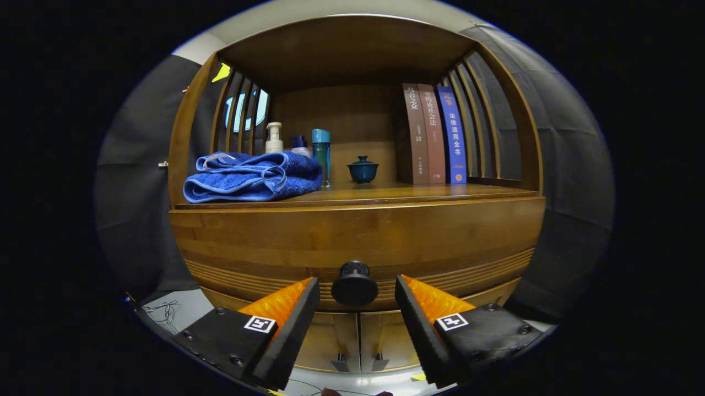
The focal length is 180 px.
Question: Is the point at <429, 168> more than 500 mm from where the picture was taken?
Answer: No.

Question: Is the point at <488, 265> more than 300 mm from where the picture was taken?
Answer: No.

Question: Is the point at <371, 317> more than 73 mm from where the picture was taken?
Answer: Yes.

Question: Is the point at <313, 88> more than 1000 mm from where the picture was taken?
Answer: No.

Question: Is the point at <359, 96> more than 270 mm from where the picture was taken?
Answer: Yes.

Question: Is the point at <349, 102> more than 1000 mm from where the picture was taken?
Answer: No.

